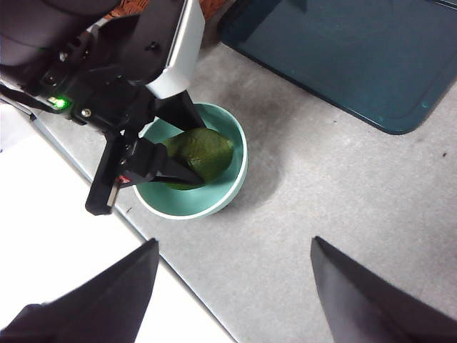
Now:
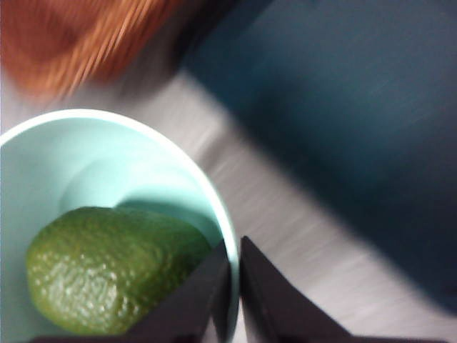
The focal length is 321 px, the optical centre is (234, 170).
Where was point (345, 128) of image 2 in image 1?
[326, 47]
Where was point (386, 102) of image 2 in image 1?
[348, 31]
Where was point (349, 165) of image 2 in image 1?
[329, 65]
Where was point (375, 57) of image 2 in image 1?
[339, 10]
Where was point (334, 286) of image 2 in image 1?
[326, 134]
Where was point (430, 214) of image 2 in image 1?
[379, 83]
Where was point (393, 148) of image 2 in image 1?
[354, 53]
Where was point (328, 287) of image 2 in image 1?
[322, 135]
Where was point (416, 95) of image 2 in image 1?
[364, 25]
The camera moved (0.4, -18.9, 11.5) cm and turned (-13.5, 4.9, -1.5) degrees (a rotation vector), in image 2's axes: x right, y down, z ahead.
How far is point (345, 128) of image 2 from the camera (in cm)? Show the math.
Same point in image 1: (326, 47)
Lens distortion: small
Corrected for the turn = (326, 47) rotated by (13.5, -4.9, 1.5) degrees = (311, -44)
Parallax in y = -44 − 128 = -172 px
Pixels from centre = -44 − 170 = -214 px
Depth = (focal length × move down − pixels from centre × move ahead) / parallax = (321 × (-18.9) − (-214) × 11.5) / (-172) = (-6066.9 − (-2461)) / (-172) = -3605.9 / (-172) = 21.0 cm
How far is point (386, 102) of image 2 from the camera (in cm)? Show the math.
Same point in image 1: (348, 31)
Lens distortion: small
Corrected for the turn = (348, 31) rotated by (13.5, -4.9, 1.5) degrees = (337, -62)
Parallax in y = -62 − 102 = -164 px
Pixels from centre = -62 − 170 = -232 px
Depth = (focal length × move down − pixels from centre × move ahead) / parallax = (321 × (-18.9) − (-232) × 11.5) / (-164) = (-6066.9 − (-2668)) / (-164) = -3398.9 / (-164) = 20.7 cm
